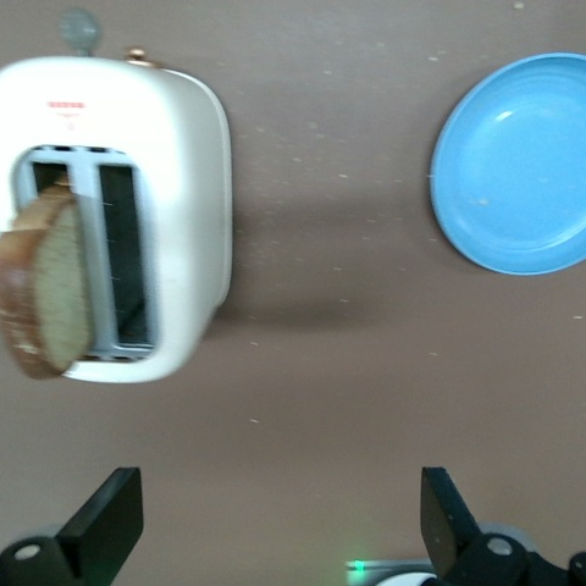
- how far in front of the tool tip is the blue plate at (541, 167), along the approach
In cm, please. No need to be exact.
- Something like 30 centimeters.
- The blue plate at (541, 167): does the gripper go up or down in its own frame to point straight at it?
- Move up.
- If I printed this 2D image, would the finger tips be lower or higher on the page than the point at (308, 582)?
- In the 2D image, the finger tips appear higher than the point at (308, 582).
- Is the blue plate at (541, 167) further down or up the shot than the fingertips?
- In the shot, the blue plate at (541, 167) appears further up.
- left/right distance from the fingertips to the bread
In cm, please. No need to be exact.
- That's 14 centimeters left.
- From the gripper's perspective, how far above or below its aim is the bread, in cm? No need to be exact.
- Target offset 7 centimeters up.
